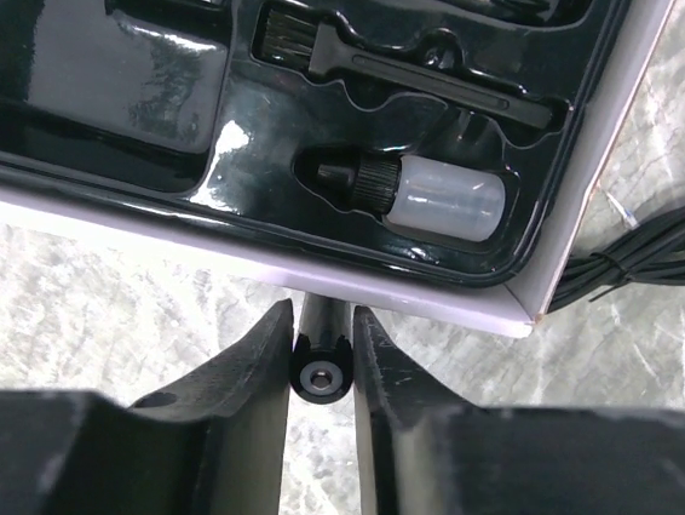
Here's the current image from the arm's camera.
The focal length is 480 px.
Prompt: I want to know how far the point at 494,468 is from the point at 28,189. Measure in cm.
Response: 14.1

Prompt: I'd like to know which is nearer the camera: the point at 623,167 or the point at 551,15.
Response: point at 551,15

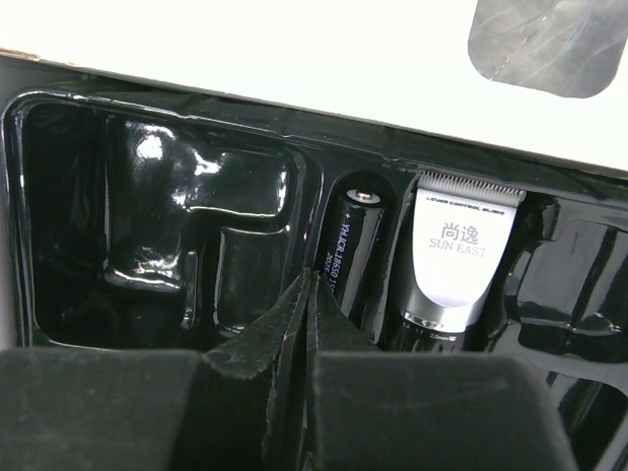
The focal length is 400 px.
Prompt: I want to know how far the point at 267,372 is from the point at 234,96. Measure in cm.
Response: 8.7

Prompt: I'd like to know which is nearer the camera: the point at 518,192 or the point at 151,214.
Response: point at 518,192

